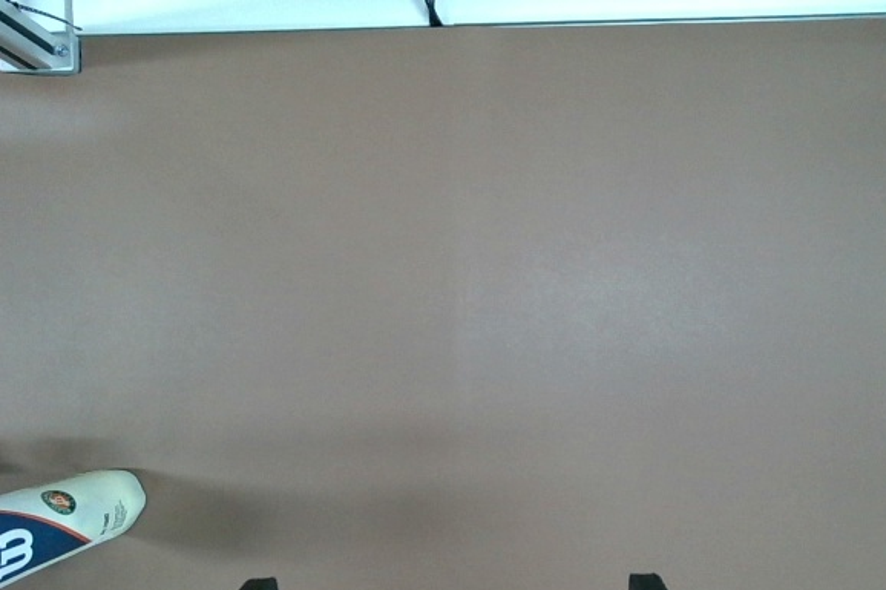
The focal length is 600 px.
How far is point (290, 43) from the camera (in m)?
0.625
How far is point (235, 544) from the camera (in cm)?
64.4
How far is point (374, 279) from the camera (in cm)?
63.0
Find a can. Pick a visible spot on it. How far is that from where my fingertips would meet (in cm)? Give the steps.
Where the fingertips would meet: pixel (455, 586), depth ≈ 16.4 cm
Can: pixel (69, 523), depth ≈ 50.4 cm
Forward = object depth − fingertip depth = 50.4 − 16.4 = 34.0 cm
Right of the fingertips ≈ -35.3 cm
Down from the fingertips ≈ 7.2 cm
Total distance = √(forward² + right² + down²) = √(34.0² + (-35.3)² + 7.2²) = 49.5 cm
